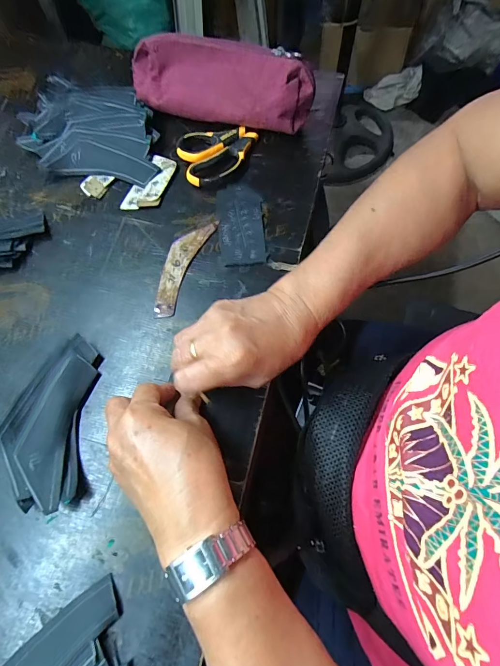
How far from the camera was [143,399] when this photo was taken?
0.265 m

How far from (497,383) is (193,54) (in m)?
0.482

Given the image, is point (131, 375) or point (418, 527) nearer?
point (418, 527)

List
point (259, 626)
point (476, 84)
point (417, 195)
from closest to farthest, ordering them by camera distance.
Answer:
point (259, 626) → point (417, 195) → point (476, 84)

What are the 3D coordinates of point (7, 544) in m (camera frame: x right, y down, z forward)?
(-0.197, 0.172, 0.290)

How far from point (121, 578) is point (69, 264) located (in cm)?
30.7

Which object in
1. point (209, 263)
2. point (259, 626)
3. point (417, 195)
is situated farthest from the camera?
point (209, 263)

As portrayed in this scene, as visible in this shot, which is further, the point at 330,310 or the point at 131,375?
the point at 131,375

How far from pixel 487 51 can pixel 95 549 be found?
6.206 feet

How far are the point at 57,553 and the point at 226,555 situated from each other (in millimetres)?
169

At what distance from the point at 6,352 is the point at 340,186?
1272 mm

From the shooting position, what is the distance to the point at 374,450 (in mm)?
274

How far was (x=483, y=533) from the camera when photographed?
16.8 centimetres

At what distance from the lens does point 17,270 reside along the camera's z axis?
0.397 meters

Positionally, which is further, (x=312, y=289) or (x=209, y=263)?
(x=209, y=263)

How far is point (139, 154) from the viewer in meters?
0.440

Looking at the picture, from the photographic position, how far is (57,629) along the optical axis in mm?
261

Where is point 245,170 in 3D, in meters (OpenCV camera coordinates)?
(-0.005, -0.200, 0.441)

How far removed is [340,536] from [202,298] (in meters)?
0.256

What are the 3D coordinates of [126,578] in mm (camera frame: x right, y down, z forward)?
(-95, 189, 275)

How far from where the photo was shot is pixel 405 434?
233 mm

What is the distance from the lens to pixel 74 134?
0.443 m

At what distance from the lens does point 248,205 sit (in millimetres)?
412
